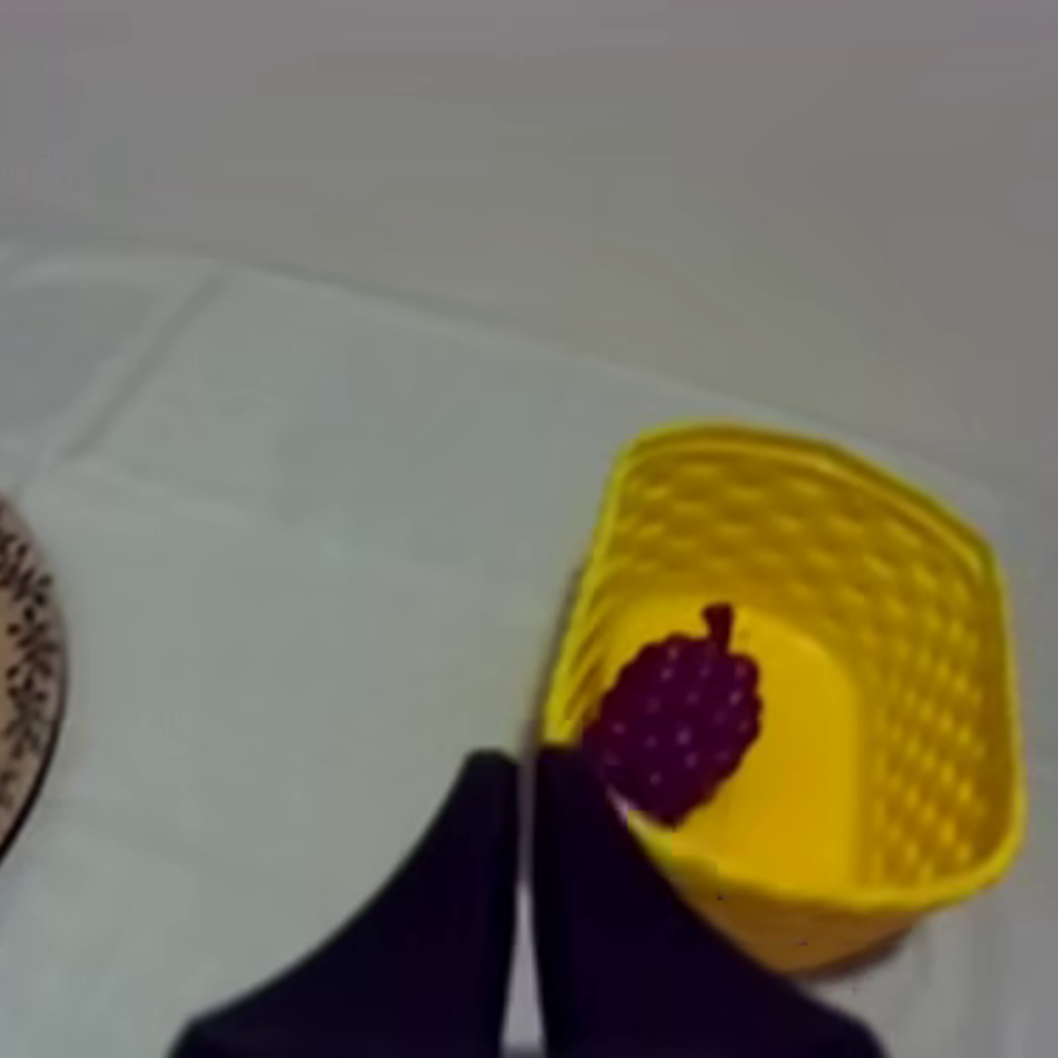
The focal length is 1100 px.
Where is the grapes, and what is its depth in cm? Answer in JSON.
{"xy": [676, 718], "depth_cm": 42.4}
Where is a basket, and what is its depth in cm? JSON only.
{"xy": [789, 451], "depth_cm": 47.0}
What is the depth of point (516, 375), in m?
0.611
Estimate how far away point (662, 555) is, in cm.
50.2
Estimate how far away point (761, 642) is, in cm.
52.0
